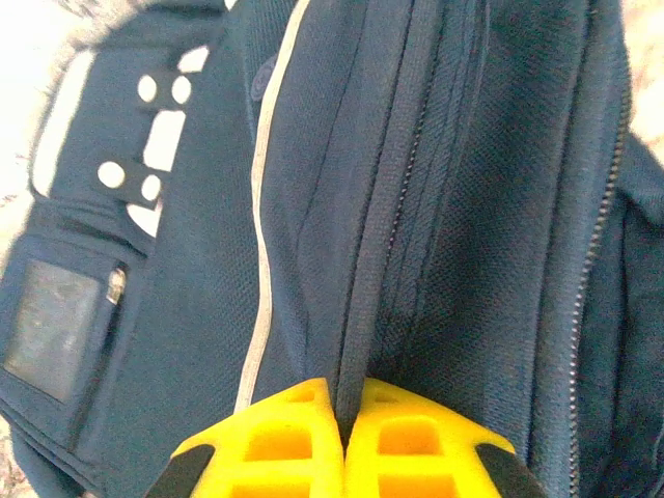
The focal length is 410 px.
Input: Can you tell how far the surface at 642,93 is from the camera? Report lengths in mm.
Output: 252 millimeters.
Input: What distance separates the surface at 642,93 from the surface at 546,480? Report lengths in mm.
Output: 273 millimeters.
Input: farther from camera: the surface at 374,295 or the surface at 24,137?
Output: The surface at 24,137.
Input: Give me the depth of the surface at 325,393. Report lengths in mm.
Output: 81 millimeters.
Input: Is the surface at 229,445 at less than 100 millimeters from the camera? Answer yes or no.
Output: Yes.
